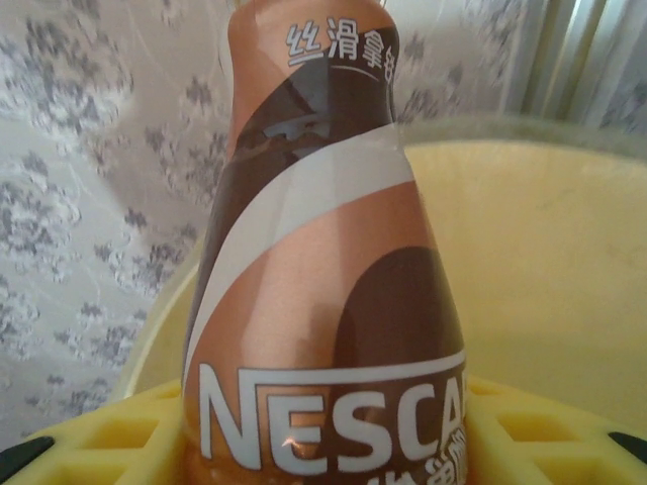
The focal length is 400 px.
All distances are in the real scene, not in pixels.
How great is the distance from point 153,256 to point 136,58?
0.122m

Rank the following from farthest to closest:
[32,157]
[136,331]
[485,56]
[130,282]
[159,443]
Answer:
[136,331] > [130,282] > [485,56] > [32,157] > [159,443]

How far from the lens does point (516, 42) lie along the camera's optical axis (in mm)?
222

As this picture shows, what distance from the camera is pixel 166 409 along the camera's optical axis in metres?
0.073

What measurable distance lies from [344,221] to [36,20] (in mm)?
180

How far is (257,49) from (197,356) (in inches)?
2.17

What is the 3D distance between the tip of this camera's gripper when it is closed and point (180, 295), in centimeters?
8.4

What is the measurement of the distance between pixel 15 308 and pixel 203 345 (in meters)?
0.264

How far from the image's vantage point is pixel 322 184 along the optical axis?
0.211 ft

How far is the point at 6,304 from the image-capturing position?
0.249 meters

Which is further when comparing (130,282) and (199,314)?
(130,282)

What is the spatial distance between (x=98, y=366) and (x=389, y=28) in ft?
1.089

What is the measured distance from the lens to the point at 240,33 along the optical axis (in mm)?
74

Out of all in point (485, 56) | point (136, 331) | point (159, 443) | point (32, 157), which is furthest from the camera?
point (136, 331)

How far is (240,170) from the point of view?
0.070 metres

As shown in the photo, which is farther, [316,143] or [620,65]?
[620,65]

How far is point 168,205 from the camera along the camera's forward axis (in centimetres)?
23.3

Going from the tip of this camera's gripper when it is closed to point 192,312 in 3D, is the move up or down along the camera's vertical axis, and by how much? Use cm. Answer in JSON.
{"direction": "up", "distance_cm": 2.3}

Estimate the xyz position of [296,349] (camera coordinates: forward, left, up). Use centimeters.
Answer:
(5.7, 0.4, -1.5)

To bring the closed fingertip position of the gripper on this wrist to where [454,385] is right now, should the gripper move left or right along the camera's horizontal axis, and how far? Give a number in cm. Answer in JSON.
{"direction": "right", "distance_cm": 2.0}

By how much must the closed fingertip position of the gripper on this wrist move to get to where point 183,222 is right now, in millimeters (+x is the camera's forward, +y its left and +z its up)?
(151, 89, 48)

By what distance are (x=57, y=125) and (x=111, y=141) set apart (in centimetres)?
2.4

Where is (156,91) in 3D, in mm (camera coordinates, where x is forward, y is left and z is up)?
(190, 82, 74)

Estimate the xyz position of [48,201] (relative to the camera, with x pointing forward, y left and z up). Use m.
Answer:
(0.212, 0.150, 0.022)

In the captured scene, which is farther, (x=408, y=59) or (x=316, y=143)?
(x=408, y=59)

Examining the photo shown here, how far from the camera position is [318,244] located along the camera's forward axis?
0.061m

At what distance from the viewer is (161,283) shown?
0.891 ft
